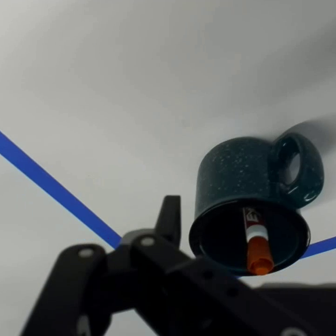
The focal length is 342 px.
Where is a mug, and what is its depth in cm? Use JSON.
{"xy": [232, 173], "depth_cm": 29.4}
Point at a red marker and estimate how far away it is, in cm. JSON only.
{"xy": [257, 245], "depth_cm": 26.1}
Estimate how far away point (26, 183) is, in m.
0.379
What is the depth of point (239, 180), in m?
0.284
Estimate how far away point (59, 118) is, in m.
0.325
